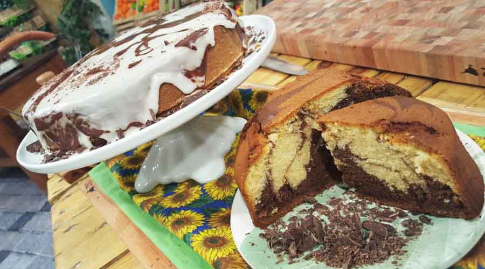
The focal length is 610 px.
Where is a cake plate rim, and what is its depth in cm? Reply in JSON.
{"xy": [165, 122], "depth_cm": 61.0}
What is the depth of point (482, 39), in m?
0.666
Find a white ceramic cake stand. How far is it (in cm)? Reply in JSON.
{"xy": [170, 127], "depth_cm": 61.4}
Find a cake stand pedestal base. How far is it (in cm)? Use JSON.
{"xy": [189, 152], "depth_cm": 75.3}
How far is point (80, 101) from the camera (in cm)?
62.4
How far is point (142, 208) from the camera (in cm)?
71.3
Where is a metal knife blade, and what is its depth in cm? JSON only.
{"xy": [283, 66], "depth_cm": 84.5}
